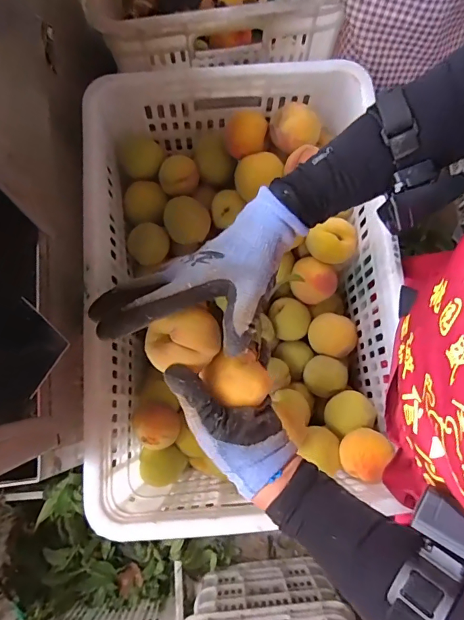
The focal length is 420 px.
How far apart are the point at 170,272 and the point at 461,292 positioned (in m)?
0.225

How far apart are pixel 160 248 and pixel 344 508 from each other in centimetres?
40.6

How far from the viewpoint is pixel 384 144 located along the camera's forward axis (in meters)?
0.349

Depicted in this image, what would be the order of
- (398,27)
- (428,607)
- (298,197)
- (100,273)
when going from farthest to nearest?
(398,27) > (100,273) > (298,197) > (428,607)

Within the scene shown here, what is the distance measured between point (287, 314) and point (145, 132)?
1.086 ft

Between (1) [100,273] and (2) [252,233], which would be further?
(1) [100,273]

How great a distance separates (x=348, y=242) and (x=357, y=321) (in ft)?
0.373

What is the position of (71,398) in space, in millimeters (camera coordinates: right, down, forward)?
(-164, 90, 433)

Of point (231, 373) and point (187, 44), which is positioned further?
point (187, 44)

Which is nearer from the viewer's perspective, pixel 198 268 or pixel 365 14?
pixel 198 268

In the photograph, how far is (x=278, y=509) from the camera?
354 millimetres

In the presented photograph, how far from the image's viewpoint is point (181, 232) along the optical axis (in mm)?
601

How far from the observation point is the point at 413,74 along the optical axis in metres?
0.596

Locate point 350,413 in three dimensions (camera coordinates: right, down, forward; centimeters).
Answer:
(15.7, 13.6, 56.1)

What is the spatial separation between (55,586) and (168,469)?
0.932 meters

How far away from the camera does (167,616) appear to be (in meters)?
1.115

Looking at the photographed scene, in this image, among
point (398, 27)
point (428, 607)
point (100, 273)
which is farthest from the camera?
point (398, 27)

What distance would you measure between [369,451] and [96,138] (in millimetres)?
495

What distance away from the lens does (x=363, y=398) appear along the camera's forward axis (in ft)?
1.833

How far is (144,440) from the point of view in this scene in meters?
0.541

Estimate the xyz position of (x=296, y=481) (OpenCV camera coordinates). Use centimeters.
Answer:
(5.5, 14.6, 36.1)

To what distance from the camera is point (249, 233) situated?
35.6 cm

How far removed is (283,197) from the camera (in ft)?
1.167
